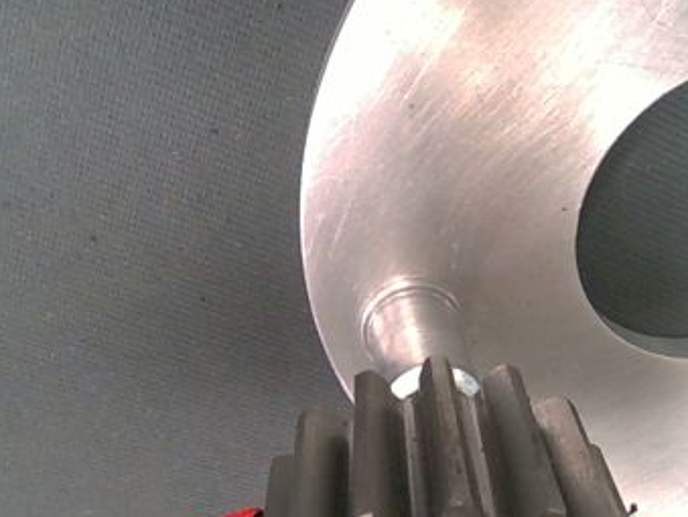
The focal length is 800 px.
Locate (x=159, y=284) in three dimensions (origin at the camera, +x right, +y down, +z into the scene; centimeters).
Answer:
(-3.1, 0.5, 13.5)

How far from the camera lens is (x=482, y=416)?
0.269ft

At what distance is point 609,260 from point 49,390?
0.102 m

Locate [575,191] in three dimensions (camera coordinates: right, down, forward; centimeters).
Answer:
(3.6, -1.0, 12.6)

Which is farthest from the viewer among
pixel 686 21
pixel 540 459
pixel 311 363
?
pixel 311 363

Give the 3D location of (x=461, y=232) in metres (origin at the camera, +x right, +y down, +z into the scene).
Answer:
(0.019, -0.004, 0.127)

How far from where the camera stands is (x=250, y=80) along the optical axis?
122 mm

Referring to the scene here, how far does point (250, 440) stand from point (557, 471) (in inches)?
3.25

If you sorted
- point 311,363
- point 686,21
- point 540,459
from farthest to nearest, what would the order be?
1. point 311,363
2. point 686,21
3. point 540,459

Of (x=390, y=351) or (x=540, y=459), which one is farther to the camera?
(x=390, y=351)

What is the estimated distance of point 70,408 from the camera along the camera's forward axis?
14.5cm

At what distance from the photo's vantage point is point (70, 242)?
13.1 centimetres

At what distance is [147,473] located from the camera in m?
0.152

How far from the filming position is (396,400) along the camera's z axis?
0.086m

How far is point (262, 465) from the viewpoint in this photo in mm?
153

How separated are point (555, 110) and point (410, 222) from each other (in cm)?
2.7

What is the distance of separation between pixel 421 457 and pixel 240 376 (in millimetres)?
72

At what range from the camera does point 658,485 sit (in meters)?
0.152

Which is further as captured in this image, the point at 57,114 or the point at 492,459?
the point at 57,114

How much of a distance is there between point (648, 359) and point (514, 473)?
0.254 feet

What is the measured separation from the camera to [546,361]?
0.139 m

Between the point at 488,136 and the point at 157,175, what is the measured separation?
51 millimetres

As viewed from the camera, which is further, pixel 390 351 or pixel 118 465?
pixel 118 465
